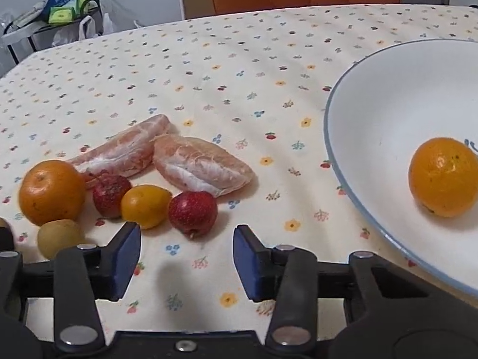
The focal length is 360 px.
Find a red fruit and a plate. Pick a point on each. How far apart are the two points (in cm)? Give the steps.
Red fruit: pixel (193, 213), depth ≈ 17.9 cm
Plate: pixel (419, 77), depth ≈ 20.7 cm
Difference across the image ≈ 17.4 cm
Depth difference = 20.7 − 17.9 = 2.8 cm
Distance = √(difference across the image² + depth difference²) = √(17.4² + 2.8²) = 17.6 cm
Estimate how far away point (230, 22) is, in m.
0.423
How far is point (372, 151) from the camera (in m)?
0.182
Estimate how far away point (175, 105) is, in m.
0.294
